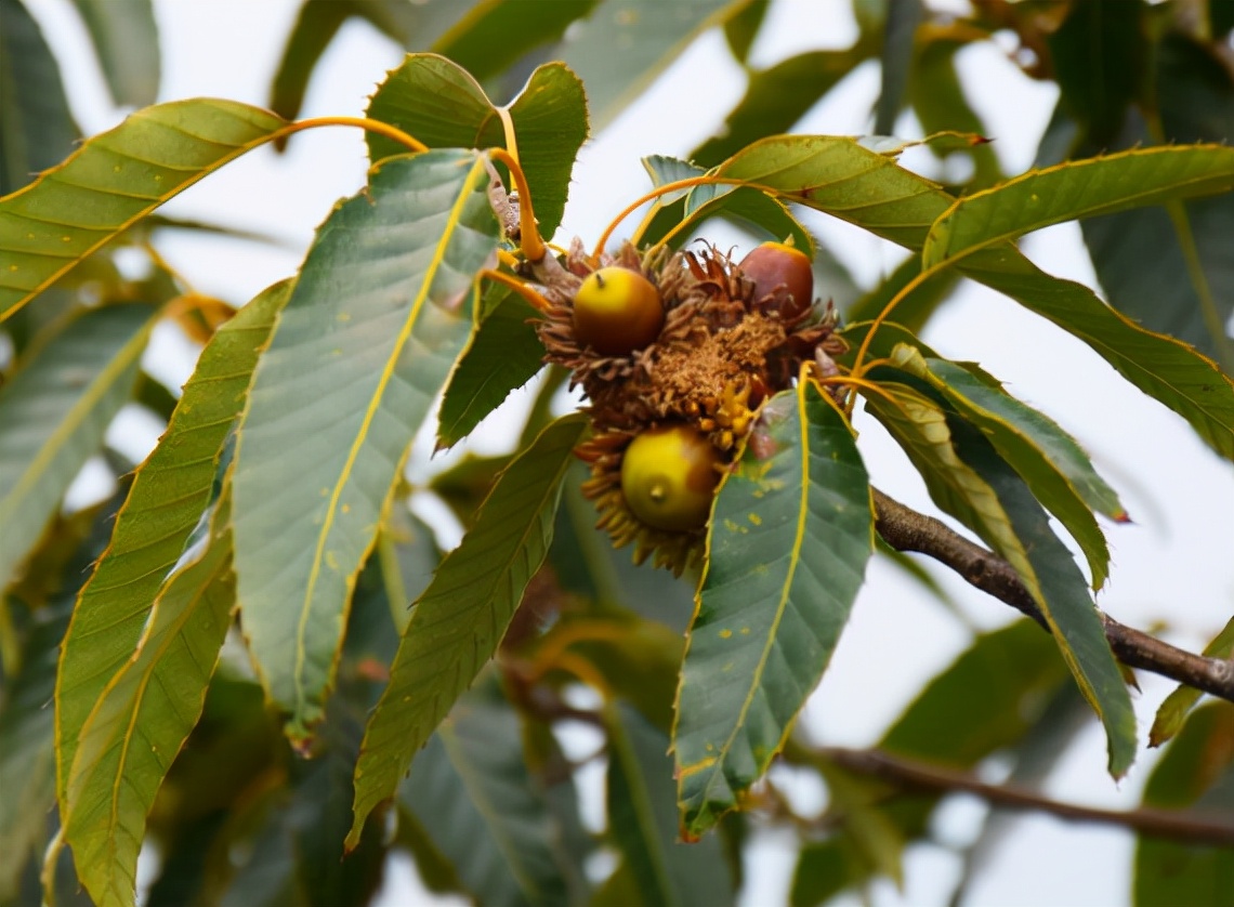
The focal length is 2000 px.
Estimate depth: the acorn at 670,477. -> 37.8 centimetres
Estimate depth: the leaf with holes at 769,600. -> 35.4 centimetres
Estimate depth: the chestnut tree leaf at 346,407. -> 33.4 centimetres
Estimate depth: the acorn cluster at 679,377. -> 38.6 centimetres
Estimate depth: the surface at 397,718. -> 40.0 centimetres
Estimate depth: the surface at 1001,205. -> 38.8 centimetres
